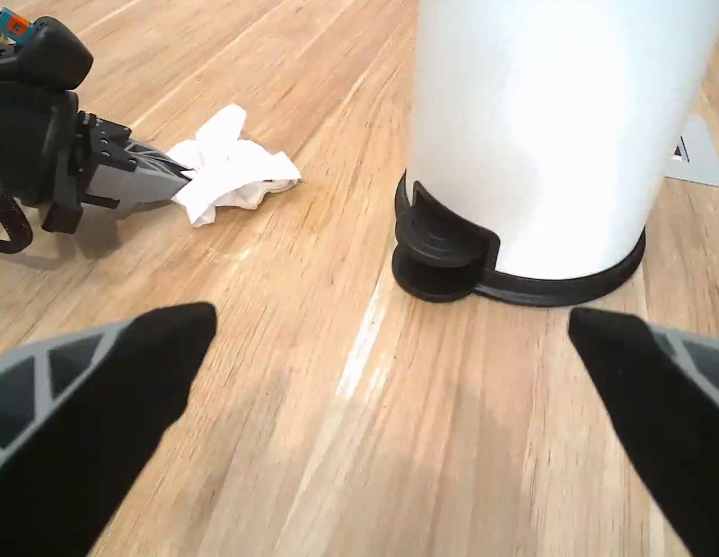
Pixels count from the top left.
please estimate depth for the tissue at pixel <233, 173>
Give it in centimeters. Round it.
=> 39
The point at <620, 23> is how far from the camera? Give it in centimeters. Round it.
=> 21
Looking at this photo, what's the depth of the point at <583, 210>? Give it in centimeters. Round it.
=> 29
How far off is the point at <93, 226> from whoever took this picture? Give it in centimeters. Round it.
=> 39
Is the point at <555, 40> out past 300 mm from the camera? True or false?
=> false
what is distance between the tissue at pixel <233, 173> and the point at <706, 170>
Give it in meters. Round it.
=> 0.39
